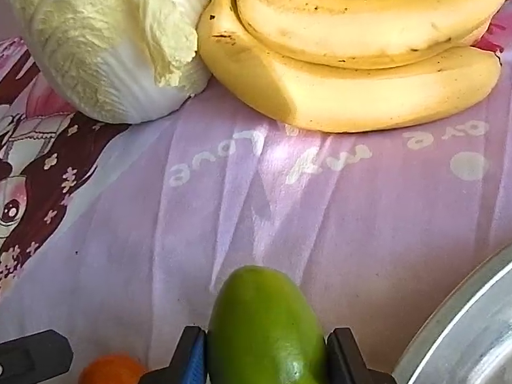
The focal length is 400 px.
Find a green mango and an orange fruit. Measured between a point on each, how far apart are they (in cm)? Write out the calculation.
Green mango: pixel (267, 356), depth ~ 10.4 cm
Orange fruit: pixel (108, 383), depth ~ 14.7 cm
Difference across the image ~ 7.0 cm
Depth difference = 14.7 - 10.4 = 4.3 cm
Total distance = sqrt(difference across the image**2 + depth difference**2) = sqrt(7.0**2 + 4.3**2) = 8.2 cm
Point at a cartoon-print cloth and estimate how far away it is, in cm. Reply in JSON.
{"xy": [24, 214], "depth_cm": 25.2}
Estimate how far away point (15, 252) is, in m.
0.236
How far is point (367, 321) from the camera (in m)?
0.155
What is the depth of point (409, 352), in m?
0.118
